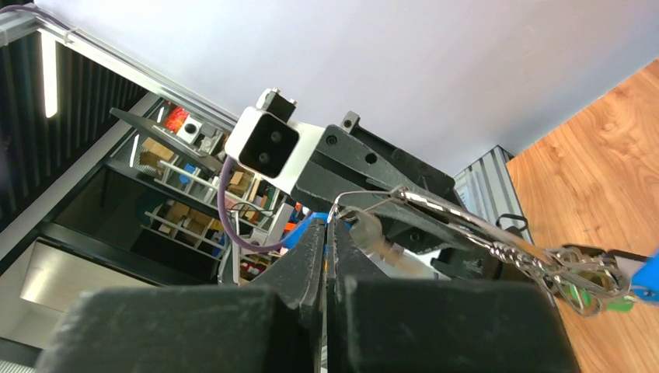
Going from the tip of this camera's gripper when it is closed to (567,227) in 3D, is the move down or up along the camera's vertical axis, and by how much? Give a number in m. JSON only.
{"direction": "down", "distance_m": 0.045}

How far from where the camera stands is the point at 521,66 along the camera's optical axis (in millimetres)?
582

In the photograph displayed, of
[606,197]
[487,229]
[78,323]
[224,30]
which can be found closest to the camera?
[78,323]

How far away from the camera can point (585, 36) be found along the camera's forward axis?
531 mm

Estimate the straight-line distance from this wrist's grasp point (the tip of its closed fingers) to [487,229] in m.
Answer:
0.085

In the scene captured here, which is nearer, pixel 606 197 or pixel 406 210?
pixel 406 210

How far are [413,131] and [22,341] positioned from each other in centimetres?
441.7

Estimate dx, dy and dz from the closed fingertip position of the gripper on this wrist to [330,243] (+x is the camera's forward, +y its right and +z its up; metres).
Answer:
(-0.041, 0.007, -0.001)

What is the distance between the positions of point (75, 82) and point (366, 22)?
359.2cm

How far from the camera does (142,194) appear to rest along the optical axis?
4106 millimetres

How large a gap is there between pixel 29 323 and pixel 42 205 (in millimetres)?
1193

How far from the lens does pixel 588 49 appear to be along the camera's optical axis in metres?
0.543

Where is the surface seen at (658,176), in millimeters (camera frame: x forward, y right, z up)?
(417, 419, 10)

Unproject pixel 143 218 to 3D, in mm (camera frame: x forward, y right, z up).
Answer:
(4029, -2222, -415)

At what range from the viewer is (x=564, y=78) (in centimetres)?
58.3

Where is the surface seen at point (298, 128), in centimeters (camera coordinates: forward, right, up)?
(25.7, -2.1, 4.3)

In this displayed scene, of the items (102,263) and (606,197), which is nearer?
(606,197)

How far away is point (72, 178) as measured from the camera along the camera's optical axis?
3.660 metres

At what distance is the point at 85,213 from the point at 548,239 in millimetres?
4480

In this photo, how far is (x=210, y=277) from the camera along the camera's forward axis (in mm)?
4148

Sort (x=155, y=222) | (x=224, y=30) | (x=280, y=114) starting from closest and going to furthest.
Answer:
(x=280, y=114) → (x=224, y=30) → (x=155, y=222)

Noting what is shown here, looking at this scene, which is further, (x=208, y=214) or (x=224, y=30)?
(x=208, y=214)

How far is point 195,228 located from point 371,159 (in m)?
4.389

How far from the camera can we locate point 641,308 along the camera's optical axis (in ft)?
1.219

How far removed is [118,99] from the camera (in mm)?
4077

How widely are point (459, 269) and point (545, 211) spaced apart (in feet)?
0.679

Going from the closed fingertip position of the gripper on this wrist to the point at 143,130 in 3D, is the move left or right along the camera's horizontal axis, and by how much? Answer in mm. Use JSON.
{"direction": "left", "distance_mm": 345}
